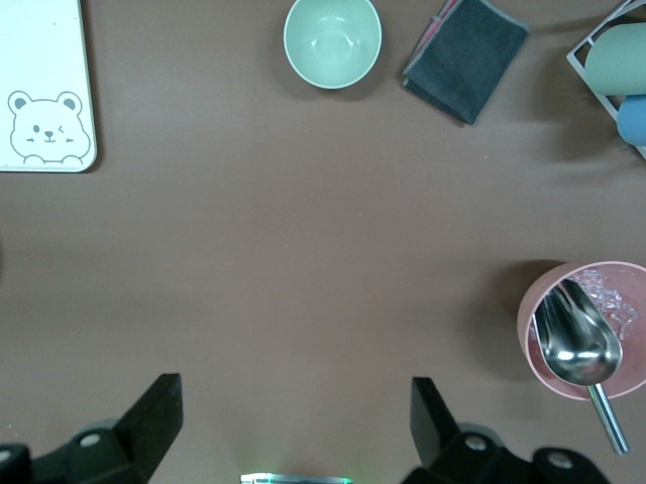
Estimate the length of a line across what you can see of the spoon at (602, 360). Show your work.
Real size ≈ 8.0 cm
Endpoints: (571, 383), (621, 347)
Size in pixels = sqrt((621 - 571)^2 + (383 - 347)^2) = 62 px
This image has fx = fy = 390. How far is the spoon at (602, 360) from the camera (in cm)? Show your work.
Depth = focal length * real size / size in pixels = 390 * 8.0 / 62 = 50.3 cm
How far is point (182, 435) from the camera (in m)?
0.653
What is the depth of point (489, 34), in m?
0.506
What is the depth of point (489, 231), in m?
0.572
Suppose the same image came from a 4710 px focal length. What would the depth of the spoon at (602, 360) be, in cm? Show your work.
Depth = focal length * real size / size in pixels = 4710 * 8.0 / 62 = 607.7 cm
